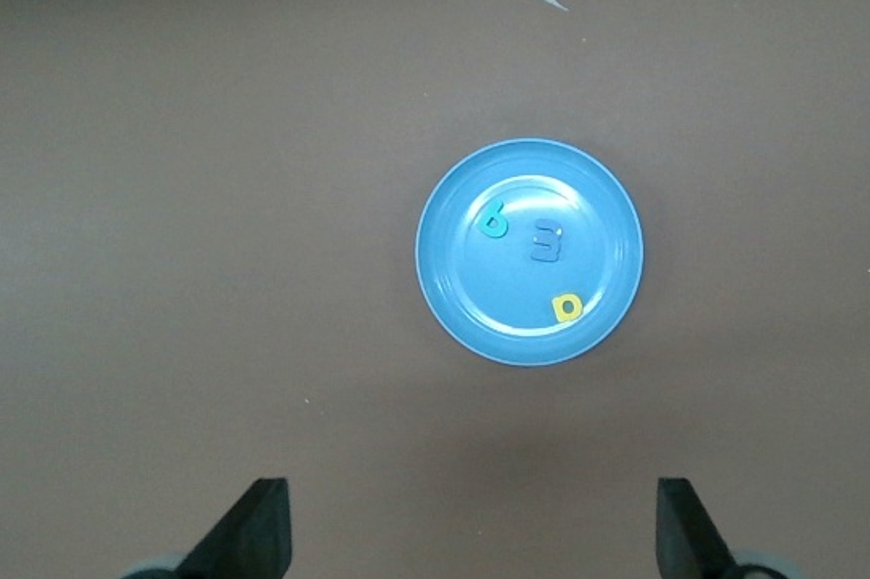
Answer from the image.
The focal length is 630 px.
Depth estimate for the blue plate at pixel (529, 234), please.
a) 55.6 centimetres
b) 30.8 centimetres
a)
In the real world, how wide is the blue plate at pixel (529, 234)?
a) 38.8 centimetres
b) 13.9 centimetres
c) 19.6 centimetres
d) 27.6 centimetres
c)
